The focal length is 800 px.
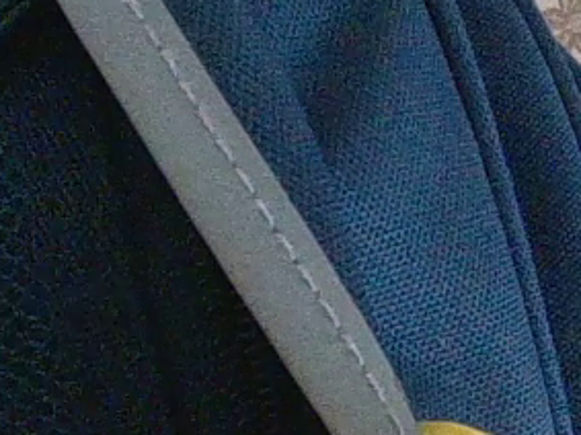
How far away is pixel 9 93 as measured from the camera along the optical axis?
8.8 cm

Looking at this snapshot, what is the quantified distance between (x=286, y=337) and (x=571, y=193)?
0.064 m

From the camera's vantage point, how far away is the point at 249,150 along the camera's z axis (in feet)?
0.249

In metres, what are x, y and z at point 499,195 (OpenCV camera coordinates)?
(0.029, -0.003, 0.110)

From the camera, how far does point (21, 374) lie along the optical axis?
0.281 ft

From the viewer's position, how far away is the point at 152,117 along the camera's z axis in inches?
2.95

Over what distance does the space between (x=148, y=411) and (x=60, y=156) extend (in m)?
0.028

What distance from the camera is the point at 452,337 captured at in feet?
0.313

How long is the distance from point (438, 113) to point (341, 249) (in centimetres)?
2.8

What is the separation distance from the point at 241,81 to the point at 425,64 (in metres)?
0.033

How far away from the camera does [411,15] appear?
0.356 feet

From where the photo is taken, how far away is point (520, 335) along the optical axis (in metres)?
0.101

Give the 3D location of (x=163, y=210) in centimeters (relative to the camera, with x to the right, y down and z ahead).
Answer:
(-1.3, -0.1, 8.7)

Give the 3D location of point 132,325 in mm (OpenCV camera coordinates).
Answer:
(-16, 11, 87)

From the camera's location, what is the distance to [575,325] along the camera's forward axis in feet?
0.375

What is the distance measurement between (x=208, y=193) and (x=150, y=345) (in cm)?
2.2

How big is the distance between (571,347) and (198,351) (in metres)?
0.057

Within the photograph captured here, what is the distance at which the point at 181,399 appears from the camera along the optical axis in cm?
8.7
